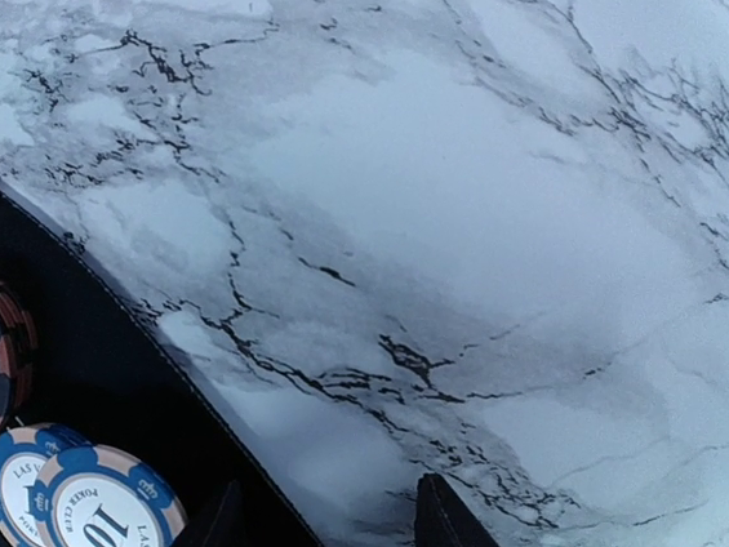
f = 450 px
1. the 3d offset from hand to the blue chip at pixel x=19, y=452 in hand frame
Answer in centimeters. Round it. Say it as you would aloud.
Left by seven centimetres, up by one centimetre, back by one centimetre
